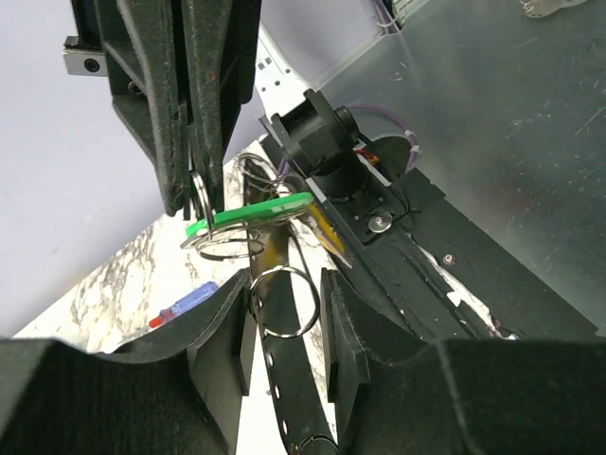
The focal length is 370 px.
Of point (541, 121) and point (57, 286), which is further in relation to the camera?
point (57, 286)

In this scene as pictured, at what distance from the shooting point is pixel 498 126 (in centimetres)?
45.1

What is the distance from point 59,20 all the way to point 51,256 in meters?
0.445

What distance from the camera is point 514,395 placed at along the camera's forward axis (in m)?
0.031

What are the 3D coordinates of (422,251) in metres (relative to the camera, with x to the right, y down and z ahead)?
(0.130, 0.022, 0.412)

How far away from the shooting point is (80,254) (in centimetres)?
76.5

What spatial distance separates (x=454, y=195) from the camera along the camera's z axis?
43.1 cm

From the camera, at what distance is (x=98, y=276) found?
74.3 cm

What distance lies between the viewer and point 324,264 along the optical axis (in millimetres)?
473

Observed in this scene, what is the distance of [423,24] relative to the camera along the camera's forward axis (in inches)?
25.20

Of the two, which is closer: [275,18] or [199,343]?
[199,343]

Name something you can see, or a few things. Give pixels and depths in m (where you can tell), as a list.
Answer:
- pale yellow key (327,235)
- green key (251,214): 0.117 m

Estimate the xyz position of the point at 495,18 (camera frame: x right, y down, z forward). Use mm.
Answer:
(287, -324, 556)

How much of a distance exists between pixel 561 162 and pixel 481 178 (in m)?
0.079

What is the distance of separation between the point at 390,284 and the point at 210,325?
1.146 ft

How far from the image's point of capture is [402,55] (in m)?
0.622

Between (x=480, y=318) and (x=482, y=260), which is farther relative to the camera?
(x=482, y=260)

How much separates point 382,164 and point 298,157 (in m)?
0.156
